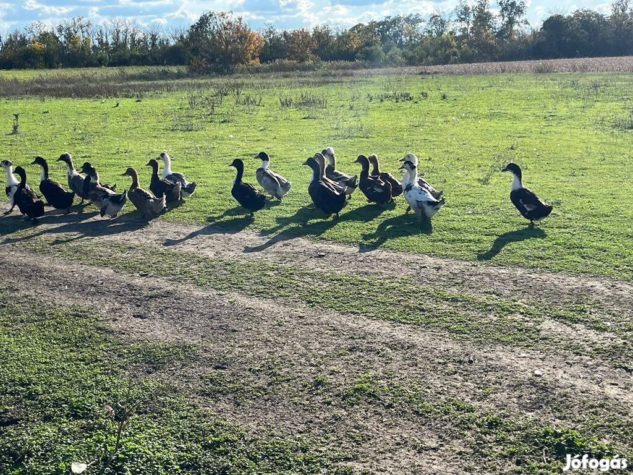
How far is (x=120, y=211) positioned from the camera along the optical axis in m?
12.5

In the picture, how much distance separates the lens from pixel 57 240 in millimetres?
10641

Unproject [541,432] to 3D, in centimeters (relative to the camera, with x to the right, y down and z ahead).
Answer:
(192, 165, 521)

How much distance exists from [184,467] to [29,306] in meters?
4.06

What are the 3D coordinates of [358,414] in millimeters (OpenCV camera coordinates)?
(385, 1606, 5578)

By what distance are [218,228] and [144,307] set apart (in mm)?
3539

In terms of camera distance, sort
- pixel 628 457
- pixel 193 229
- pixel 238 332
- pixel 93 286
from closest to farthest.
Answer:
1. pixel 628 457
2. pixel 238 332
3. pixel 93 286
4. pixel 193 229

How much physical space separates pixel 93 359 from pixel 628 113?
22944 mm

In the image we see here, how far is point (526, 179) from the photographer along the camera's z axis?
46.2ft

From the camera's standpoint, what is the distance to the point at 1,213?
12539mm

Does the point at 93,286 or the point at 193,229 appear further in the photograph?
the point at 193,229

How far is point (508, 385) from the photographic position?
5891 mm

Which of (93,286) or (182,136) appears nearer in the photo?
(93,286)

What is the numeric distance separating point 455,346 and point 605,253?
382cm

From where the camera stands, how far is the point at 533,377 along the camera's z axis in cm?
600

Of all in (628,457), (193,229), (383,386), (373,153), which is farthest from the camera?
(373,153)

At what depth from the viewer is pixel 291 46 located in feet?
252

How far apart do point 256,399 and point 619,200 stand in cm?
921

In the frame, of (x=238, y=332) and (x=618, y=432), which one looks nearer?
(x=618, y=432)

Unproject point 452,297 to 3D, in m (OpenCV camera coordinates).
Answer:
(1.74, 0.77, 7.83)

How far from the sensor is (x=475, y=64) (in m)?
59.8

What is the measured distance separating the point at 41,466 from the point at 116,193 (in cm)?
770

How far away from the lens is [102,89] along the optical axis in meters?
40.7
